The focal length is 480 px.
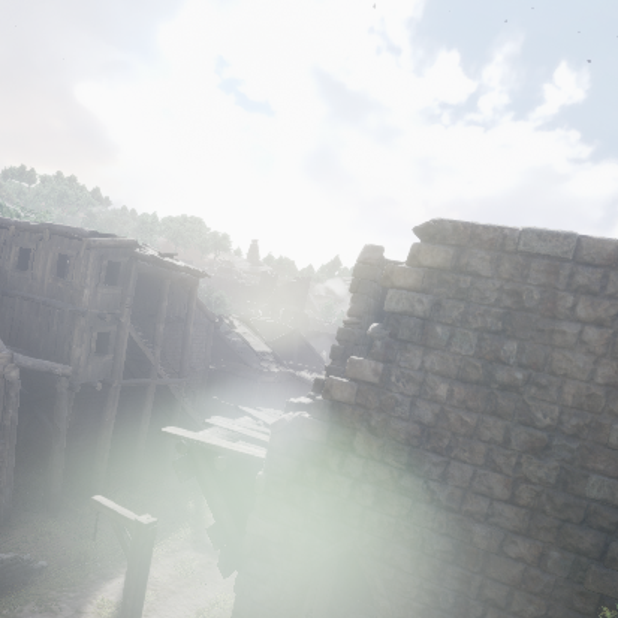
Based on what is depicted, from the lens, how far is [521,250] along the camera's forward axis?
766 cm

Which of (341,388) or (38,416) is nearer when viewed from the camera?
(341,388)

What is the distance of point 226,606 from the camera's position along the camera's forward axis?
13442mm

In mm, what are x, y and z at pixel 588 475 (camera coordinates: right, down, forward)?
(4080, 2472, 7146)

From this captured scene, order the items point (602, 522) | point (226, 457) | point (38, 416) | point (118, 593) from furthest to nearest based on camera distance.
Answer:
point (38, 416) → point (118, 593) → point (226, 457) → point (602, 522)

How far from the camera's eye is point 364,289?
12411mm

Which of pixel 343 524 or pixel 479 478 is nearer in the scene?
pixel 479 478

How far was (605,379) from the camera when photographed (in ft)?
23.6

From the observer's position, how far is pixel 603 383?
7207mm

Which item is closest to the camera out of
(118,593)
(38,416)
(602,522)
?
(602,522)

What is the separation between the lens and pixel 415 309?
800cm

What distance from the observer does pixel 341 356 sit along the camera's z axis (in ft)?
38.8

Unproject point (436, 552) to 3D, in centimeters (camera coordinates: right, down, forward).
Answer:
(207, 402, 764)

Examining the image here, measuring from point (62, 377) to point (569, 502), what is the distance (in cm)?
1605

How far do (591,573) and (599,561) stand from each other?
0.68 ft

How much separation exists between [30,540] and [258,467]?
8800 mm

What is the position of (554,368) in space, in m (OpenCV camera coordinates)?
(3.63, 0.94, 7.40)

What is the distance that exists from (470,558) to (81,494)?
17.1m

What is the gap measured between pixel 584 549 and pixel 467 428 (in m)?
2.34

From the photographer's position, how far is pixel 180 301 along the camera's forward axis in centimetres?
2629

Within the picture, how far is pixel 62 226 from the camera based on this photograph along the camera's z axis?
18.3 meters

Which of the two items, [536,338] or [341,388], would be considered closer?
[536,338]

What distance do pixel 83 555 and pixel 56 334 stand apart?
8262mm
